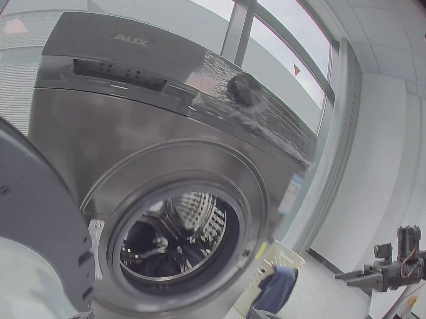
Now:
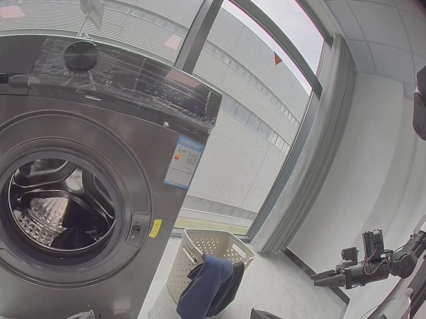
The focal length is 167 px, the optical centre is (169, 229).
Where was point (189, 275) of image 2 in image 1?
[260, 285]
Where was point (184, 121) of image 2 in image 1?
[299, 161]
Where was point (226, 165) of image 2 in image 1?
hidden
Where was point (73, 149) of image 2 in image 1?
[221, 184]
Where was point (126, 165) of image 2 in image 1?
[257, 199]
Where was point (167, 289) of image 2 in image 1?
hidden
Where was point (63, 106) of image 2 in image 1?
[225, 139]
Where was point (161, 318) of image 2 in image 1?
out of view
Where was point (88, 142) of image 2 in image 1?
[236, 177]
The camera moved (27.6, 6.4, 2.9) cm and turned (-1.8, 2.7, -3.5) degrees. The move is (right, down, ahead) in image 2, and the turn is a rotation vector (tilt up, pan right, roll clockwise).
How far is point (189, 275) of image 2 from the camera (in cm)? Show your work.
Same point in image 1: (260, 285)
Lens distortion: too large to triangulate
Depth: about 66.9 cm
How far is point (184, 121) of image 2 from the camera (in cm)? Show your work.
Same point in image 1: (299, 161)
Lens distortion: too large to triangulate
Depth: about 30.3 cm
